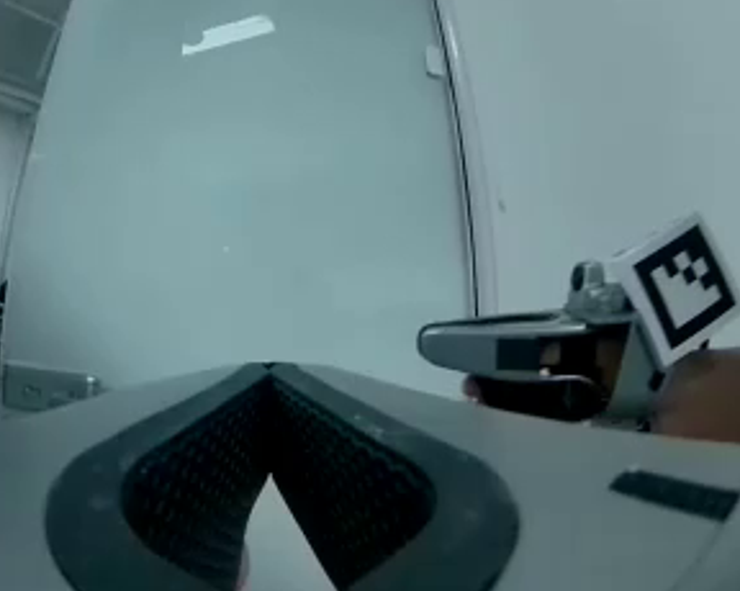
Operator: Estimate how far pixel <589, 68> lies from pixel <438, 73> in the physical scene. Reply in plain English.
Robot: Measured in 3D, the distance from pixel <438, 73> to pixel <589, 68> is 455 mm.
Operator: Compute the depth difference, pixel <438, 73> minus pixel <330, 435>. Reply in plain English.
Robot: Seen from the camera, pixel <438, 73> lies further off than pixel <330, 435> by about 673 mm.
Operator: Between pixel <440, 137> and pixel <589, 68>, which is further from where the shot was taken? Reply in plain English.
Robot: Out of pixel <589, 68> and pixel <440, 137>, the one further from the camera is pixel <589, 68>.
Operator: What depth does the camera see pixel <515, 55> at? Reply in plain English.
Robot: The depth at pixel <515, 55> is 958 mm.
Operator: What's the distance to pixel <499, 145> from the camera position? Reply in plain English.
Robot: The z-distance from the camera to pixel <499, 145> is 991 mm.
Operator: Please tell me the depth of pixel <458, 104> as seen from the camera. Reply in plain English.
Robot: The camera sees pixel <458, 104> at a depth of 812 mm.
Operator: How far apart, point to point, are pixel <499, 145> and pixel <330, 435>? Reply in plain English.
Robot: distance from pixel <499, 145> to pixel <330, 435> is roughly 1052 mm
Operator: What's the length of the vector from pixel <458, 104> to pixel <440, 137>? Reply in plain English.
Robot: distance from pixel <458, 104> to pixel <440, 137> is roughly 139 mm
